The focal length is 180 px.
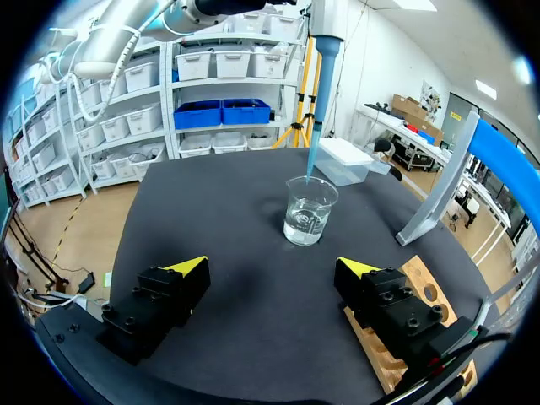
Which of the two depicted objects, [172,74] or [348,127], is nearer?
[172,74]

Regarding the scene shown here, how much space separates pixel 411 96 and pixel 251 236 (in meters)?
4.053

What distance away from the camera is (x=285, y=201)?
0.328 meters

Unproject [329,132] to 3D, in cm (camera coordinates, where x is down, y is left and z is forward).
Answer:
(-91.1, -79.7, 234.2)

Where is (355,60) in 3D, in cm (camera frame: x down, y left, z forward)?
(-193.7, -116.6, 177.2)

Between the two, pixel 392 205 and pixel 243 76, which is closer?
pixel 392 205

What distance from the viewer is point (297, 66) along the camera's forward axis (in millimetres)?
1587

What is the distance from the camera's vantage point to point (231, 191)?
0.336 m

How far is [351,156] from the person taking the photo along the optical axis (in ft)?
1.203

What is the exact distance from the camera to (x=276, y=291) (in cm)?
19.2

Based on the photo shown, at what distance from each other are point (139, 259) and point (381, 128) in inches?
130.69

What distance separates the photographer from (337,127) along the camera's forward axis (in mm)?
2411

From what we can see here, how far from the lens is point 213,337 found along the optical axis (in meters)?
0.137

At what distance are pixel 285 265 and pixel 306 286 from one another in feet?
0.133

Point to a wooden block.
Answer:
(419,288)

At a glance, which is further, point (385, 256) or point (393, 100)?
point (393, 100)

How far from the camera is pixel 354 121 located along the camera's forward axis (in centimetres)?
221.5

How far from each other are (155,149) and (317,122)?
5.984 ft
